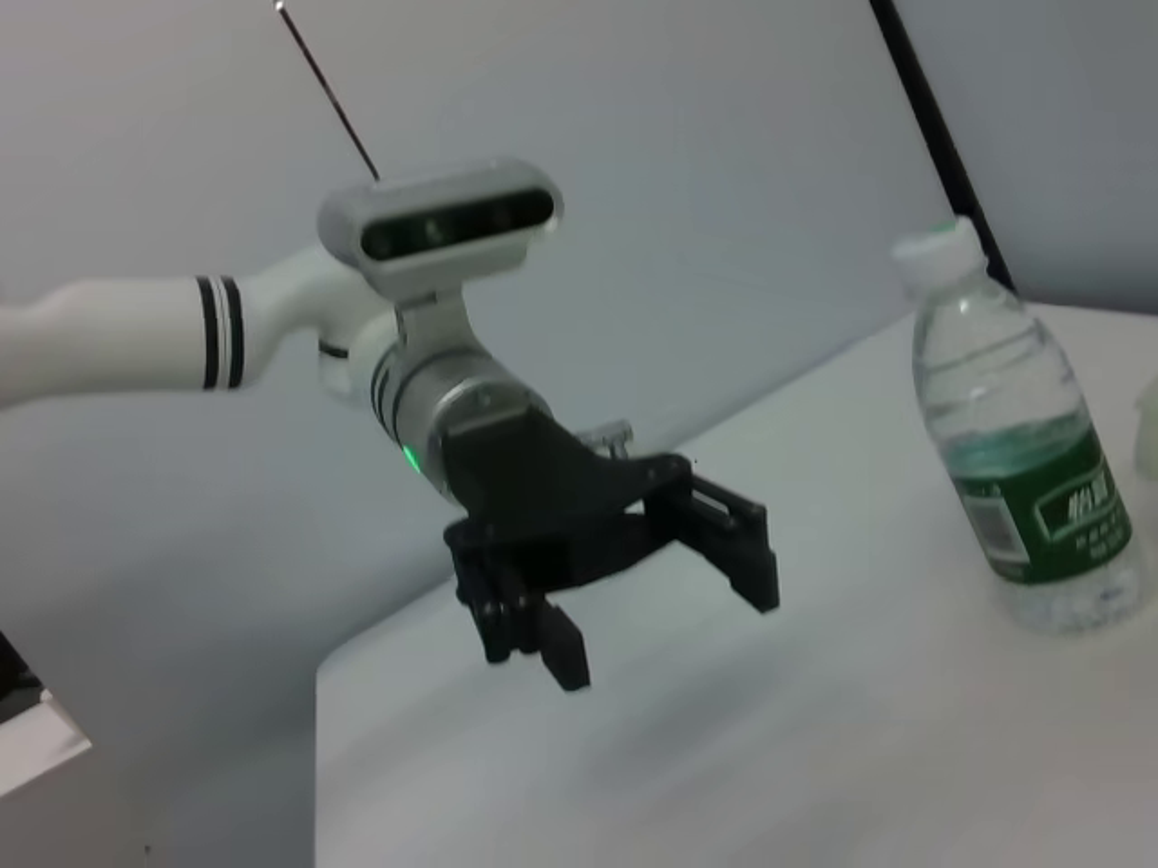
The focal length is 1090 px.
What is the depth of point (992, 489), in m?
0.443
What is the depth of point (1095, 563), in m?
0.445
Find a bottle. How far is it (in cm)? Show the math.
Location: (999, 393)
Edge pixels: (928, 233), (1096, 626)
Size in pixels = sqrt((1096 - 928)^2 + (626 - 233)^2) = 427 px
Real size: about 17.7 cm
Distance from the camera = focal length * real size / size in pixels = 1090 * 17.7 / 427 = 45.2 cm
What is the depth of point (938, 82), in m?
0.845
